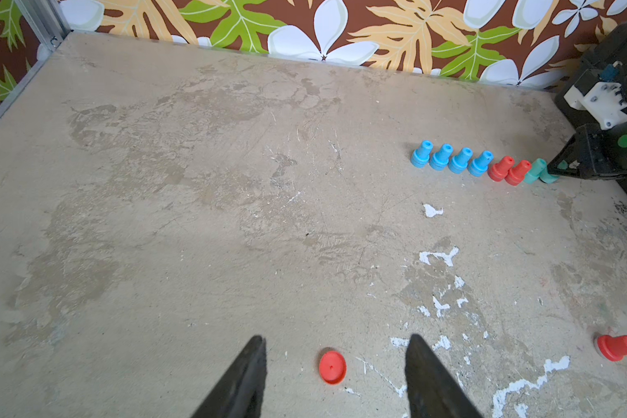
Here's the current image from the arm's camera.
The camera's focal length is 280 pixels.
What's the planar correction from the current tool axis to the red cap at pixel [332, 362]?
0.6 cm to the left and 17.1 cm down
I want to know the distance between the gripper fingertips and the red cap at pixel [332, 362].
20.4 cm
